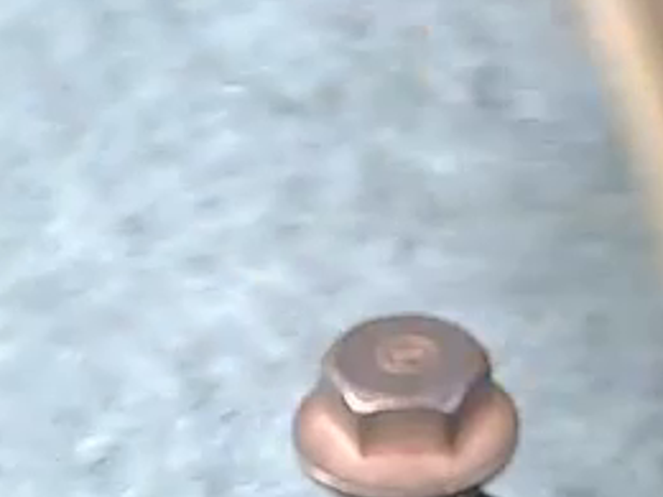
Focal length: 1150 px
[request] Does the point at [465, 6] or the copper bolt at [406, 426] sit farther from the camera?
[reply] point at [465, 6]
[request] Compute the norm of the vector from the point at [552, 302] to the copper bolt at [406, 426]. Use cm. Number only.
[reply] 11.5
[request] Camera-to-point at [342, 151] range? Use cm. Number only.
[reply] 23.2
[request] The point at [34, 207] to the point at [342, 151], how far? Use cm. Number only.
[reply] 6.3
